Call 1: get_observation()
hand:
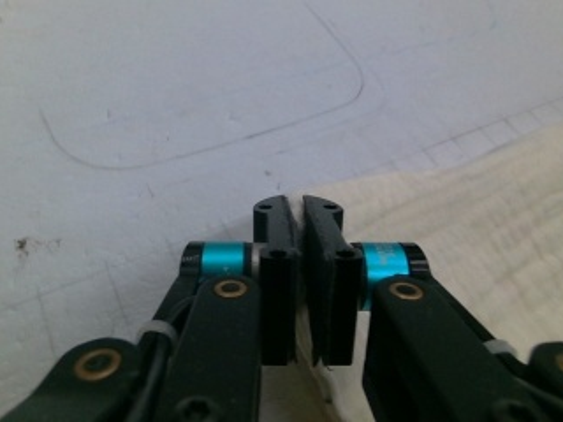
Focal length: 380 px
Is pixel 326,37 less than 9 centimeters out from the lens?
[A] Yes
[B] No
B
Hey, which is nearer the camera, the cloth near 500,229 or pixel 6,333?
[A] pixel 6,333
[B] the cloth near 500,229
A
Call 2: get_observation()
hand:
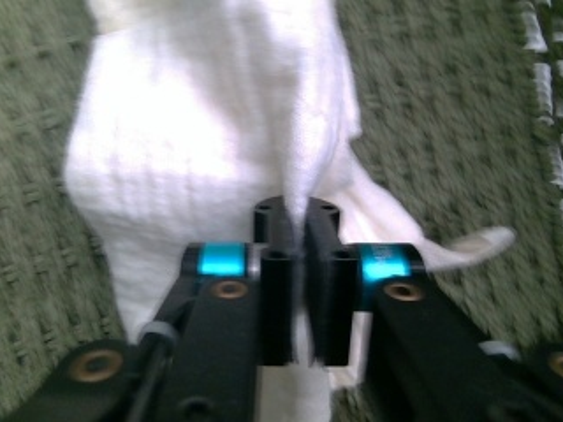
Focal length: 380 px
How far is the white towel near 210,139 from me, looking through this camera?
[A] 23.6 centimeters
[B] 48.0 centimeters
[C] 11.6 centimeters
C
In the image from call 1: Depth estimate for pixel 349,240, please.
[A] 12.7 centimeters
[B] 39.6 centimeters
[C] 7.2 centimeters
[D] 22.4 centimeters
A
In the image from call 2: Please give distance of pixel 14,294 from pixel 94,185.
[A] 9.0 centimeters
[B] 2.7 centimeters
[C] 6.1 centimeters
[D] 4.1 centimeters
C
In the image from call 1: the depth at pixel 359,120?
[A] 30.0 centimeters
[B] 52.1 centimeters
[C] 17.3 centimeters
C
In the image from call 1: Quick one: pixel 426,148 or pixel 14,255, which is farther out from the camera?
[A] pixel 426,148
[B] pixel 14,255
A
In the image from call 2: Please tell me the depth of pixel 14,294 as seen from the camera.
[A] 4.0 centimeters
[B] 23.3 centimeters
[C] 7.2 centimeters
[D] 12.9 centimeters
D
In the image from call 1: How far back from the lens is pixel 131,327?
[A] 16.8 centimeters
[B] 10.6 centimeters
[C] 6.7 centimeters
B
